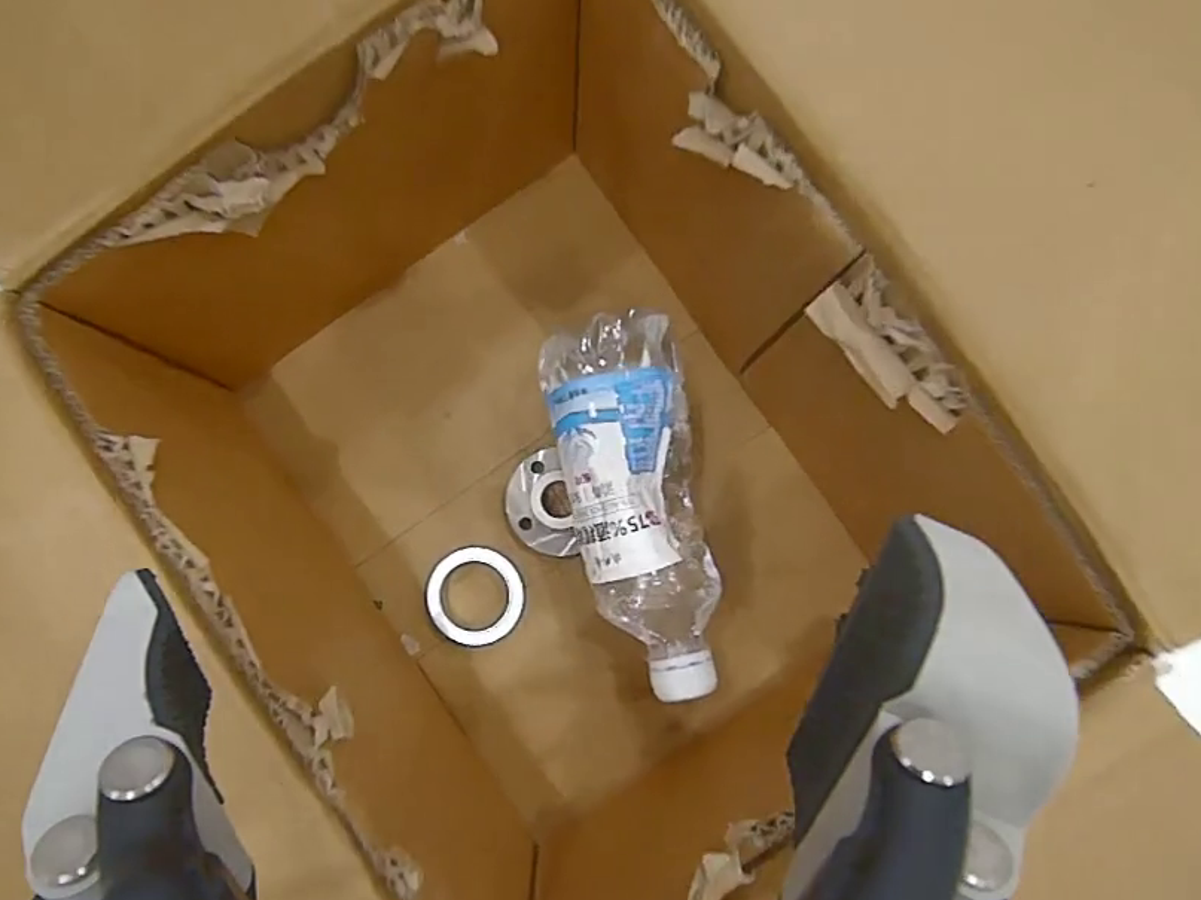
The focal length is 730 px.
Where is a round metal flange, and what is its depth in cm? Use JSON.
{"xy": [537, 503], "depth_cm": 36.7}
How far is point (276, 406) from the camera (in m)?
0.385
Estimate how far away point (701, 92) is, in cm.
23.3
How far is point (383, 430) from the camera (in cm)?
38.2
